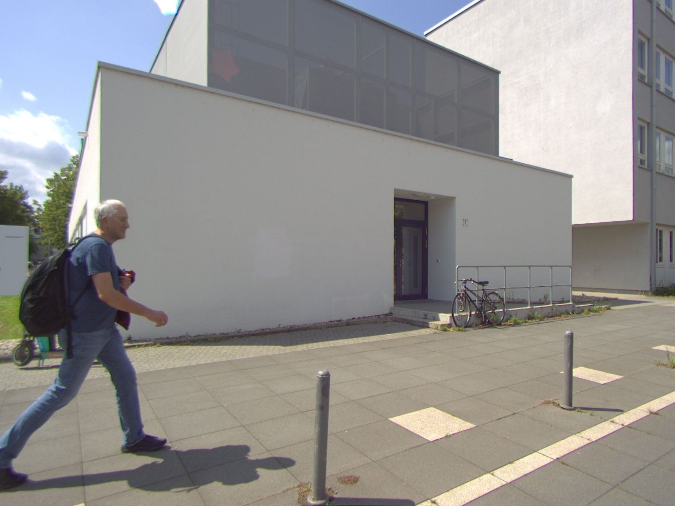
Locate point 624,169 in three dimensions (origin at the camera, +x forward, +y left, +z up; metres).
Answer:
(17.23, -12.18, 3.41)

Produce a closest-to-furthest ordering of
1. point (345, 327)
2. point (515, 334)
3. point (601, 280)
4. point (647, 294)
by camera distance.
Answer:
point (515, 334) < point (345, 327) < point (647, 294) < point (601, 280)

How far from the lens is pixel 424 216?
12268mm

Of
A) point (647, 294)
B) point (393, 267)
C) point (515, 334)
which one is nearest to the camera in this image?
point (515, 334)

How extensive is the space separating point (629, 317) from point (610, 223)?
11298 mm

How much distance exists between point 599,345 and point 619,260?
14830 mm

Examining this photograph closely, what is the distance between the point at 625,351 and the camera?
6.46 m

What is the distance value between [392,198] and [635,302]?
337 inches

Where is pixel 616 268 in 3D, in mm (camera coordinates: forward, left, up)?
(18981, -13079, -707)

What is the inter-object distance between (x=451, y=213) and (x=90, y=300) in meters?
10.1

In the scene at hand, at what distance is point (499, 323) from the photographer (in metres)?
8.75

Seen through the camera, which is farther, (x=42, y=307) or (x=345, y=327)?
(x=345, y=327)

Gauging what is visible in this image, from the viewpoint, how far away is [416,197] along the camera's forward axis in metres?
12.3

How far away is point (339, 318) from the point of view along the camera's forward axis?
8.90 m

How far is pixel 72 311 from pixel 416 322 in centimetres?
688

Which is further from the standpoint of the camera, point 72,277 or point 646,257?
point 646,257

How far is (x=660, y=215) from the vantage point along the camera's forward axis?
18.9 meters

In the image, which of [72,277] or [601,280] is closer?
[72,277]

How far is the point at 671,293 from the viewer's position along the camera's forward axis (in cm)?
1686

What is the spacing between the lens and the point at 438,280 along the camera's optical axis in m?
11.9

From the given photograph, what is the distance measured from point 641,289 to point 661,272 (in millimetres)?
2500

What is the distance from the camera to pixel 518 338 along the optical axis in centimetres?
720

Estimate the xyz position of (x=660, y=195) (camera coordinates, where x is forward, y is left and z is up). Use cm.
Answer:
(1897, -1518, 259)
